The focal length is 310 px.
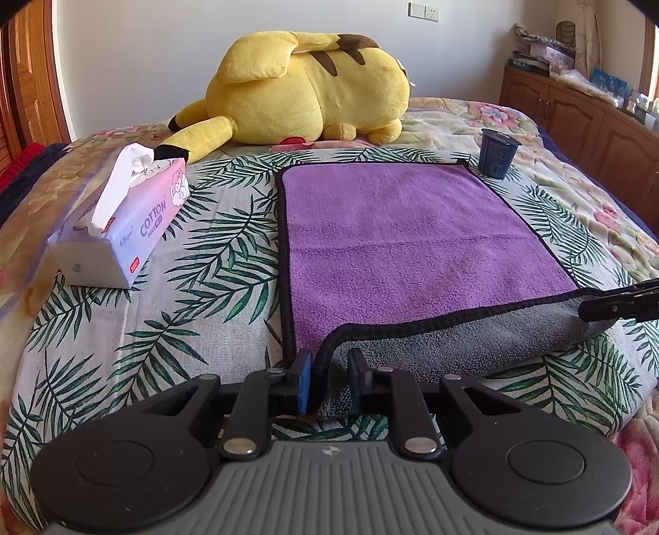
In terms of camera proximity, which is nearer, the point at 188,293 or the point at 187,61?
the point at 188,293

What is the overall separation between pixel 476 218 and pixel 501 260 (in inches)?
2.66

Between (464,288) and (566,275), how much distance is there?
0.140 meters

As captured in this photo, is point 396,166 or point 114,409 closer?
point 114,409

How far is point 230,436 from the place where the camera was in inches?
2.43

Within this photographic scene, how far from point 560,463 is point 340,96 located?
56.5 cm

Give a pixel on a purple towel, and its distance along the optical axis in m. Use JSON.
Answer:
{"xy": [403, 243], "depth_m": 0.262}

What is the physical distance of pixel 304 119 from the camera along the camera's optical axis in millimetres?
466

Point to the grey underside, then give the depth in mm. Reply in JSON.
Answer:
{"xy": [461, 345], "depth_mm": 177}

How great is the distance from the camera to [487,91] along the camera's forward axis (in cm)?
137.6

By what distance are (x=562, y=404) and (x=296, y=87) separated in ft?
1.785

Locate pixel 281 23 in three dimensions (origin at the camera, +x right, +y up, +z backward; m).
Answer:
(-0.236, 1.211, -1.017)

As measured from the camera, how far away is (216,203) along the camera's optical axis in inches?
12.14

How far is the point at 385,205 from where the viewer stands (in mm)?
305

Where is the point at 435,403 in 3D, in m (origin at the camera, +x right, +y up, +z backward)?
(0.034, -0.039, -0.092)

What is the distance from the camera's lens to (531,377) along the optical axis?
17.2 cm

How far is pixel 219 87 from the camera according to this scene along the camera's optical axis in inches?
15.91

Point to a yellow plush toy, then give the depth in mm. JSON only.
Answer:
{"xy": [304, 90], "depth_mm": 444}

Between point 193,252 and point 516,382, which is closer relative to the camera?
point 516,382

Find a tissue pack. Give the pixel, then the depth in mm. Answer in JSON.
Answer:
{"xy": [123, 226], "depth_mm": 198}

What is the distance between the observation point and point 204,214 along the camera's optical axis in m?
0.297
